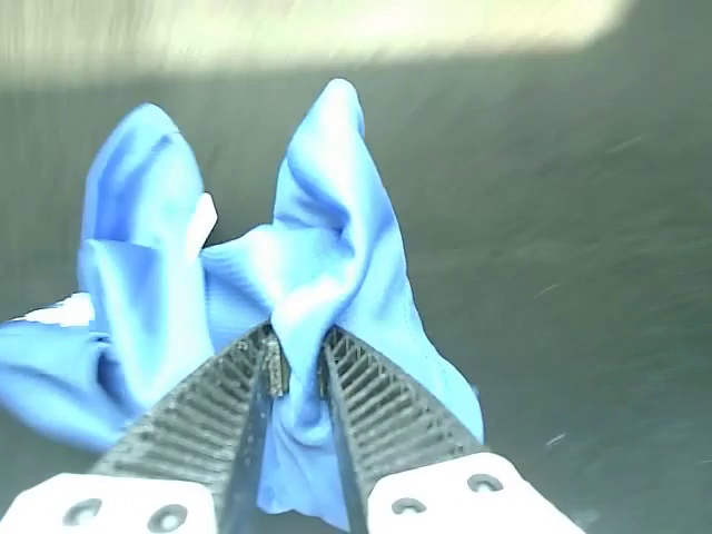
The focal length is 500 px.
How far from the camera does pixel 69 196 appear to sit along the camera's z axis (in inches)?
11.45

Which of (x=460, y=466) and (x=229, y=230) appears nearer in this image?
(x=460, y=466)

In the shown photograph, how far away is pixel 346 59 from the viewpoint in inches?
10.87

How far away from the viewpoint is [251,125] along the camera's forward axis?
11.29 inches

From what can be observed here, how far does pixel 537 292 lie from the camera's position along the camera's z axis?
26.8cm

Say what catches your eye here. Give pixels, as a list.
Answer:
- crumpled blue shirt [335,223]

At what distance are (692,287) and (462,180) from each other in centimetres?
13.1

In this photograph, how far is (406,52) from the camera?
0.892ft

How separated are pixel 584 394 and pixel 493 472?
0.712 ft

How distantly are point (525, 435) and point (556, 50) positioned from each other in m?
0.202

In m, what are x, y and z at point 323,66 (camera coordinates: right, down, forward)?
(-0.011, -0.106, 0.278)

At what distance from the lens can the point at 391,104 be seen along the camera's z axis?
273mm

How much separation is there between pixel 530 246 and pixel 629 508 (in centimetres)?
14.6

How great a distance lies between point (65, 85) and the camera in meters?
0.295

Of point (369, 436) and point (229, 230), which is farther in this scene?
point (229, 230)

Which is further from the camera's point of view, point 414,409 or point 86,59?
point 86,59

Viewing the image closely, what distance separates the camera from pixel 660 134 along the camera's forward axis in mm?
262

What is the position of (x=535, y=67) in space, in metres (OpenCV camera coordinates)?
(0.101, -0.100, 0.266)
